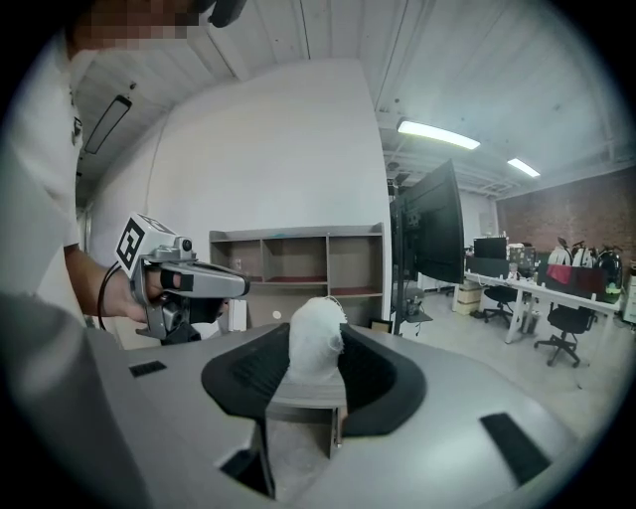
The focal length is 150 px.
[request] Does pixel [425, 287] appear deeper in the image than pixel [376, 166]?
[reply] yes
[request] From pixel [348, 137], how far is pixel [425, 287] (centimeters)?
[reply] 401.6 cm
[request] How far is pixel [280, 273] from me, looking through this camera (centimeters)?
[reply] 80.8 cm
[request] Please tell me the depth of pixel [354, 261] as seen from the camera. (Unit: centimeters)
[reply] 78.8 cm
